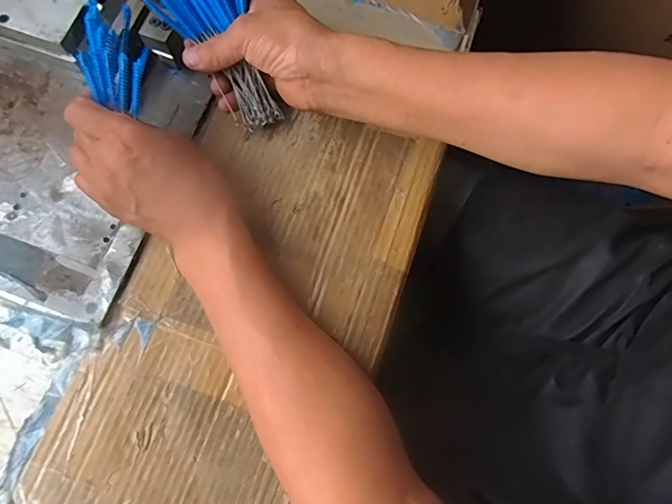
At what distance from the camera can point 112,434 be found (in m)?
0.334

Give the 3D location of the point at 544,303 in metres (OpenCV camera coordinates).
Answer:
(0.211, 0.052, 0.463)

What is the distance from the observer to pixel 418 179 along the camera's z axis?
0.399 metres

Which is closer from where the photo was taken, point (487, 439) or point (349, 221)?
point (349, 221)

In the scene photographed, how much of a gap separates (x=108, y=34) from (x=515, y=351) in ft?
1.494

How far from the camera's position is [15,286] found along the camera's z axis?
0.352 metres

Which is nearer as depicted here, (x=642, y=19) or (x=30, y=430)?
(x=30, y=430)

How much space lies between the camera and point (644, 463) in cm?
28.7

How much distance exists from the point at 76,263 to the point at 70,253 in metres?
0.010

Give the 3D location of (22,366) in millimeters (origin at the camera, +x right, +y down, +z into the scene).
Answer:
(-245, 90, 347)

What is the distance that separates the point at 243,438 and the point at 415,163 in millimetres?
267

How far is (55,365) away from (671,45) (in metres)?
1.023

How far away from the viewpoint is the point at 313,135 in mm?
403

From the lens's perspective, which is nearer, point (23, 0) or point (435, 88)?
point (435, 88)

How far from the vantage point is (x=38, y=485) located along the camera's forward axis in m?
0.322

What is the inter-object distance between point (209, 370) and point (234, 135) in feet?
0.662

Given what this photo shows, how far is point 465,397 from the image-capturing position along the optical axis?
0.457 m

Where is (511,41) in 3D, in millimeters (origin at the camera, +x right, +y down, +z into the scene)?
(339, -407, 863)

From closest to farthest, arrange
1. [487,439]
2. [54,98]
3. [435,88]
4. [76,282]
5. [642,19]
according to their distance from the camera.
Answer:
1. [435,88]
2. [76,282]
3. [54,98]
4. [487,439]
5. [642,19]

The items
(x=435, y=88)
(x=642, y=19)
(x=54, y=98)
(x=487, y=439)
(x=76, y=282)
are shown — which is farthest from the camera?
(x=642, y=19)

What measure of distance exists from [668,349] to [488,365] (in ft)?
0.526

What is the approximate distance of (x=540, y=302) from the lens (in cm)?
46.4

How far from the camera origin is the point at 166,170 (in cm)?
31.1
